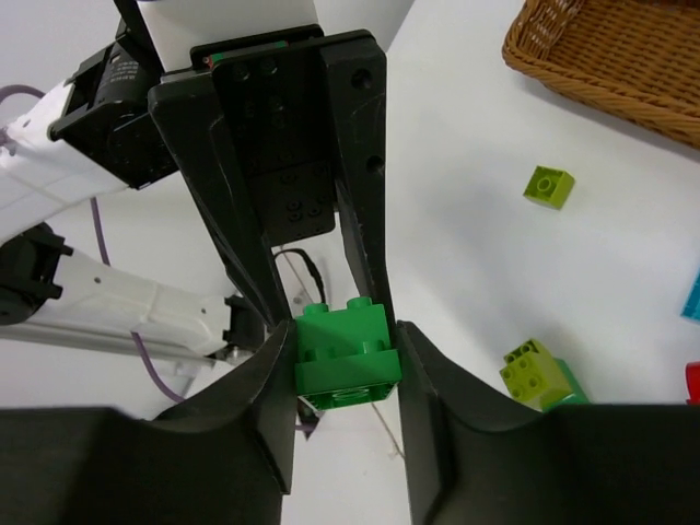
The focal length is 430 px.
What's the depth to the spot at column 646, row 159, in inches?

14

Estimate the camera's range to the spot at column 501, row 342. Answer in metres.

0.41

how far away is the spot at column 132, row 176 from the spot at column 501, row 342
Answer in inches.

13

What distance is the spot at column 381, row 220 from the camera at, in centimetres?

17

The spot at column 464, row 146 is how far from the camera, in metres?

0.52

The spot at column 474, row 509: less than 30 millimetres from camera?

No

